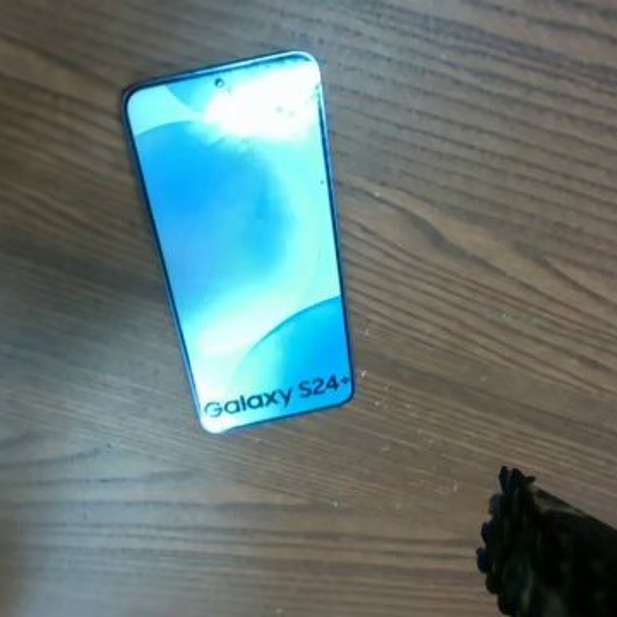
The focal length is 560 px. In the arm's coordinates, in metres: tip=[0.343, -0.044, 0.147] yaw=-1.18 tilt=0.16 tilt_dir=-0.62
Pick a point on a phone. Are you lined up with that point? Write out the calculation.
Phone: at (225, 122)
Spot straight below the gripper: (182, 263)
Gap right in the picture ≈ 0.017 m
Gap up in the picture ≈ 0.056 m
Picture right, in the arm's axes = (cos(yaw), sin(yaw)) = (cos(-1.18), sin(-1.18)) = (0.381, -0.925)
Picture up, in the arm's axes = (-sin(yaw), cos(yaw)) = (0.925, 0.381)
Move = gap right · picture right + gap up · picture up = 0.017 · (0.381, -0.925) + 0.056 · (0.925, 0.381) = (0.058, 0.006) m
New position = tip + move = (0.343, -0.044) + (0.058, 0.006) = (0.401, -0.038) m
Length of the move = √(0.058² + 0.006²) = 0.058 m
Lined up (within 0.02 m)? 0.058 ≥ 0.02, so no
